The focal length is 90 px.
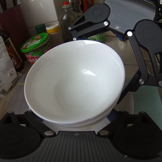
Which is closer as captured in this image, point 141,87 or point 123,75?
point 123,75

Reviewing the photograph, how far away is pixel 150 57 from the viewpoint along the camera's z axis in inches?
3.43

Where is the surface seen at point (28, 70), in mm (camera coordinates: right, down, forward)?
(-179, -38, 280)

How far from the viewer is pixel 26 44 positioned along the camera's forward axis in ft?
0.827

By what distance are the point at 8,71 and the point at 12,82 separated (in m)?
0.038

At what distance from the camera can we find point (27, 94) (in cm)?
8.3

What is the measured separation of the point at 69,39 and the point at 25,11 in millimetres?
233

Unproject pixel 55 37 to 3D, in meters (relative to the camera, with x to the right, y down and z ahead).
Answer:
(-0.086, -0.150, 0.289)

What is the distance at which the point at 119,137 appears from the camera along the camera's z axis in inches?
1.97

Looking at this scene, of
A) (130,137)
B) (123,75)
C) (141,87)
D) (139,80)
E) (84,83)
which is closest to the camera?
(130,137)

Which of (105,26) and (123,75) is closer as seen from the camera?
(123,75)

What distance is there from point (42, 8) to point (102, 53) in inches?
12.68

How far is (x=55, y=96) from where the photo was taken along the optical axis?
115mm

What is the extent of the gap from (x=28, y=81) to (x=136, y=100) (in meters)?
0.203

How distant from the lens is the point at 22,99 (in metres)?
0.206

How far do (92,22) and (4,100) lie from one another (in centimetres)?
30.5

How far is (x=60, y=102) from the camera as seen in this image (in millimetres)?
112

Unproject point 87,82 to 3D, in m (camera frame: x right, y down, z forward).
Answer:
(0.009, 0.001, 0.125)

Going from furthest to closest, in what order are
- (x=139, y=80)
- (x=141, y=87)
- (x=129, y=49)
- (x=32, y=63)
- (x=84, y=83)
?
(x=129, y=49), (x=32, y=63), (x=141, y=87), (x=84, y=83), (x=139, y=80)

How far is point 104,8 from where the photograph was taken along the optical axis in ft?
0.349

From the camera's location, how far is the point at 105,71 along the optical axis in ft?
0.365

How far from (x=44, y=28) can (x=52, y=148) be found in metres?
0.349
